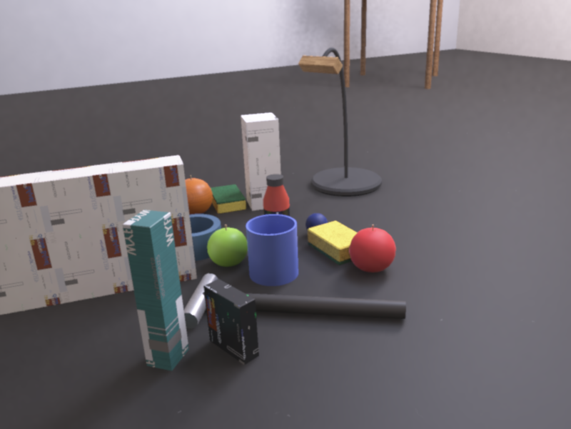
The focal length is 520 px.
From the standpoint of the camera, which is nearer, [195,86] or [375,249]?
[375,249]

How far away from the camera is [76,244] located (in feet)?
2.58

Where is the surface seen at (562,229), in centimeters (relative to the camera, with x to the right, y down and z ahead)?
(52.2, 2.9, 98.6)

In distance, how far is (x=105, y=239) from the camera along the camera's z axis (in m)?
0.80

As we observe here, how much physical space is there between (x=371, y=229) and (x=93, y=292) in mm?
453

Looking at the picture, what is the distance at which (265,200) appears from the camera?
35.97 inches

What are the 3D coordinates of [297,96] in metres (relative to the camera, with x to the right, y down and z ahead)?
(0.053, -0.530, 2.351)

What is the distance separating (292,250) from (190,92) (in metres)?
1.90

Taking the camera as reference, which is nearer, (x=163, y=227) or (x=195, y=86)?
(x=163, y=227)

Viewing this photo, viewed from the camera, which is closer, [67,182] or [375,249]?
[67,182]

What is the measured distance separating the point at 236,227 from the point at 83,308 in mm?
352

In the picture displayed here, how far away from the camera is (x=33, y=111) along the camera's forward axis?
7.379 ft

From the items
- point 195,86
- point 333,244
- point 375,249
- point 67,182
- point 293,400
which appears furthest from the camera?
point 195,86

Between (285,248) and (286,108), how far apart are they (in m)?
1.38

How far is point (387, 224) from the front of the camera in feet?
3.41

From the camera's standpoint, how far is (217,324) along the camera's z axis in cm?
68.0

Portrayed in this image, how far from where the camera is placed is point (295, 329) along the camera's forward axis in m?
0.73

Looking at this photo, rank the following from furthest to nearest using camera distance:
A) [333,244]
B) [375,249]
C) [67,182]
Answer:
[333,244] → [375,249] → [67,182]

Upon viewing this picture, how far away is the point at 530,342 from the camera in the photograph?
68.2 cm

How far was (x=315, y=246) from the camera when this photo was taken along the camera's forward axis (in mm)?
949

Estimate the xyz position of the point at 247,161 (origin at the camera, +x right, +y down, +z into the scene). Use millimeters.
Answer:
(-81, -111, 1106)

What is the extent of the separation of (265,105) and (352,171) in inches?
39.05

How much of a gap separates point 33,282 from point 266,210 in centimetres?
38.5
